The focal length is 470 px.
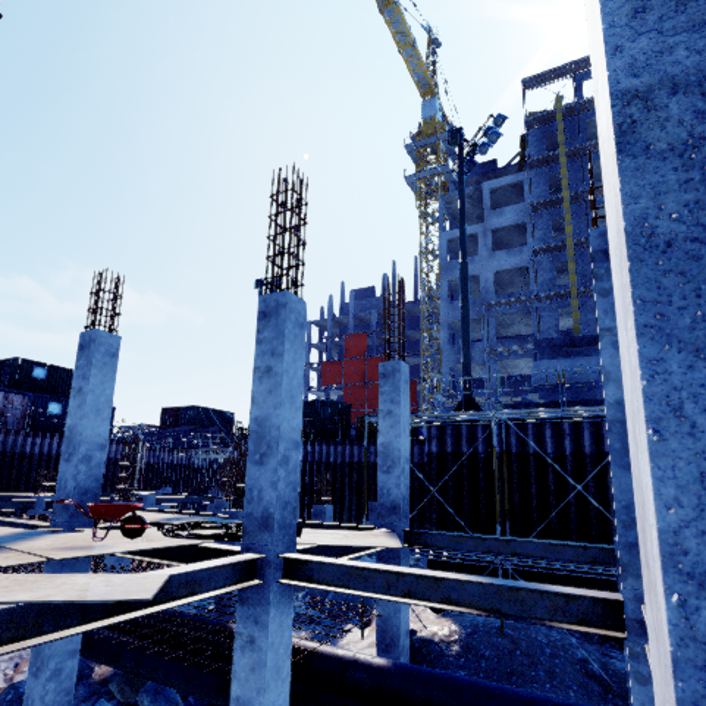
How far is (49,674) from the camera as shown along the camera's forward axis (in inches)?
325

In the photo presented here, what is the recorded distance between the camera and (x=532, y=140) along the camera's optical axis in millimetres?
42799

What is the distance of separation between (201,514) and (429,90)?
64143 millimetres

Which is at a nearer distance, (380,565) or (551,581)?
(380,565)

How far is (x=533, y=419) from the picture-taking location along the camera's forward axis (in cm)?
1448

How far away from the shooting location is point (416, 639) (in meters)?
11.9

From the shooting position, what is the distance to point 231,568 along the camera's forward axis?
629 centimetres

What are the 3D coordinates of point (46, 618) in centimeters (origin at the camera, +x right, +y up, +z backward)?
(-284, -246, -412)

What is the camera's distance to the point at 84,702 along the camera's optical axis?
10.7 m

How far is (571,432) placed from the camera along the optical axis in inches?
548

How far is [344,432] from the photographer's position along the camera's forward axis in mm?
29471

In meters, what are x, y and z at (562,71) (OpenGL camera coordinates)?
(17.82, 23.90, -42.03)

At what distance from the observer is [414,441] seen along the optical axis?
79.8 ft

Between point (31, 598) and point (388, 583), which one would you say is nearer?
point (31, 598)

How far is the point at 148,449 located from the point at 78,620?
37337mm

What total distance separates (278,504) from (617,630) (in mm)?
4460

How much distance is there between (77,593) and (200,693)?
263 inches

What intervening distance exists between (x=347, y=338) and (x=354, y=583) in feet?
219

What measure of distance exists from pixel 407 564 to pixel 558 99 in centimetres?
4157

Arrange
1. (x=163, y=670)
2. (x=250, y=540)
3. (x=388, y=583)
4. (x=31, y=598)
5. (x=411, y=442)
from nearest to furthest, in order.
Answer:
(x=31, y=598)
(x=388, y=583)
(x=250, y=540)
(x=163, y=670)
(x=411, y=442)

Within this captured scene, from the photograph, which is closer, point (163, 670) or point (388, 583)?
point (388, 583)

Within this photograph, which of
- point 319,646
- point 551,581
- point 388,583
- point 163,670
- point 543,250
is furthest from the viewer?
point 543,250

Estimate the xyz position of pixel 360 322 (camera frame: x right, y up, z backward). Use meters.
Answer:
(1.12, 4.96, -78.84)
